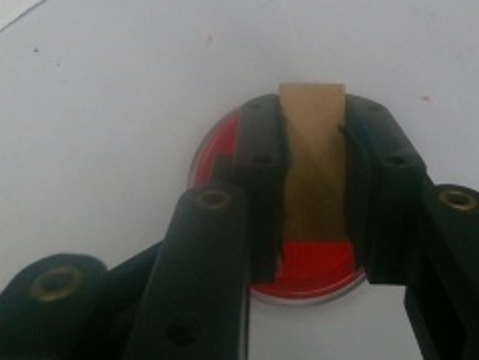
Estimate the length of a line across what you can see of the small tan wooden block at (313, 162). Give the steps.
True size ~ 3.4 cm
Edges: (312, 84), (314, 240)
Size in pixels = sqrt((314 - 312)**2 + (240 - 84)**2) = 156 px
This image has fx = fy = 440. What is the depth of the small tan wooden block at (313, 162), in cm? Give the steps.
Distance from the camera = focal length * true size / size in pixels = 440 * 3.4 / 156 = 9.6 cm
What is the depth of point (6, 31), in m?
0.187
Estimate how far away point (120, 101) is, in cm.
18.2
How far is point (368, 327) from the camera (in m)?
0.163
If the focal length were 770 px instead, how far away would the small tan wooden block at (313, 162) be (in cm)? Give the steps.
Distance from the camera = focal length * true size / size in pixels = 770 * 3.4 / 156 = 16.8 cm
